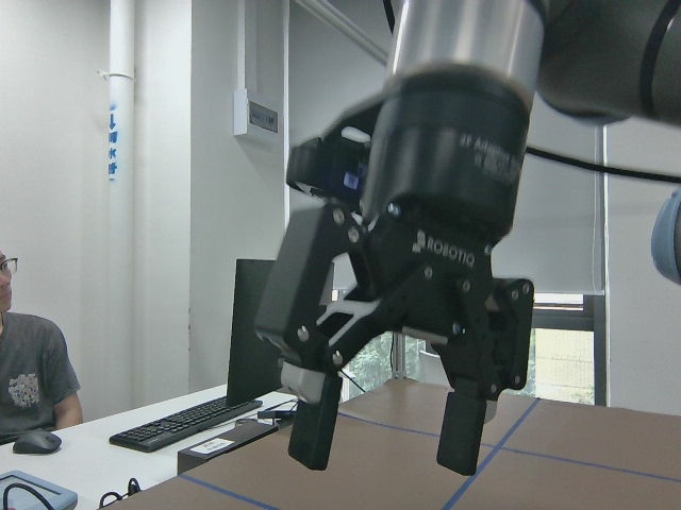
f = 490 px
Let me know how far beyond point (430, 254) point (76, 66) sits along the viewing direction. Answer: Roughly 224 cm
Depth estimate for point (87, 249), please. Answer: Roughly 250 cm
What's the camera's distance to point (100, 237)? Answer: Roughly 255 cm
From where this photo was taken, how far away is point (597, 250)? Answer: Roughly 222 cm
